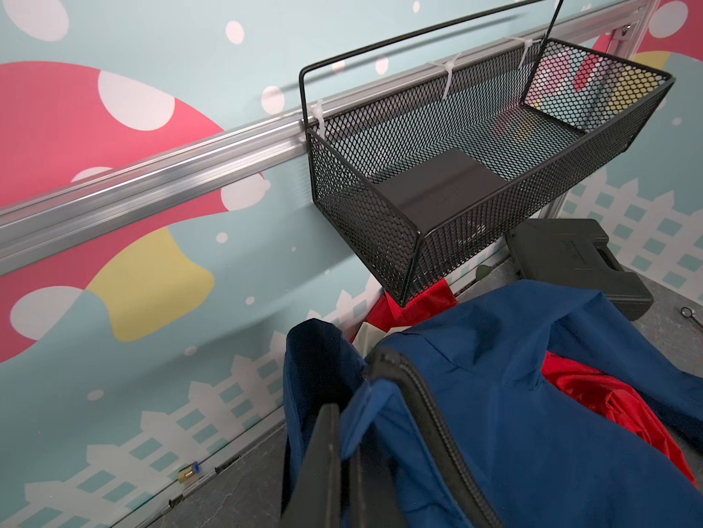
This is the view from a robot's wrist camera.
Give me the depth of the surface at (150, 340). around 32 centimeters
Give me the depth of the surface at (12, 445). around 28 centimeters
Give me the depth of the surface at (220, 421). around 46 centimeters
